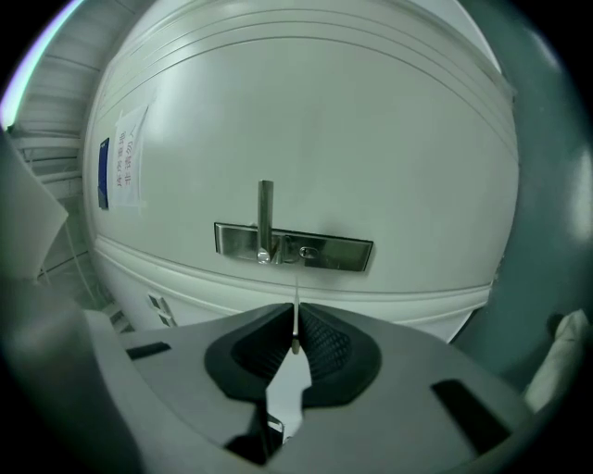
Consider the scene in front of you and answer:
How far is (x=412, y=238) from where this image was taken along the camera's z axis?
0.835 feet

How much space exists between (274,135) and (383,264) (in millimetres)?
335

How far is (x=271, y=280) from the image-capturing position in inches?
11.82

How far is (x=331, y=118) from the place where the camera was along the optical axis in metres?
0.198

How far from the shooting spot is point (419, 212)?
23.7 centimetres

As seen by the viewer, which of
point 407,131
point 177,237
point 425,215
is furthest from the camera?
point 177,237

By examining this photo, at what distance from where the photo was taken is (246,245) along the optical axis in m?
0.268

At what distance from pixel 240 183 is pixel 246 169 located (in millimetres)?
28

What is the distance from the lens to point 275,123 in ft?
0.674

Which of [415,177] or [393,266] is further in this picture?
[393,266]

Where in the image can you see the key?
(295, 326)

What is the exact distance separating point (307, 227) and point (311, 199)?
52 mm

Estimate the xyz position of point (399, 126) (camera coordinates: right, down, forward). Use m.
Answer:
(0.195, -0.207, 0.188)

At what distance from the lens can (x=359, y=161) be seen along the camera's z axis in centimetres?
21.8

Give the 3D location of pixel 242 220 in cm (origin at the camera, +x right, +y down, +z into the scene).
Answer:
(-10.5, -2.9, 26.2)

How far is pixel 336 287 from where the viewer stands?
30.0 centimetres

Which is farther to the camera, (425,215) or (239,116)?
(425,215)

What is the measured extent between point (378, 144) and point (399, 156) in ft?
0.161
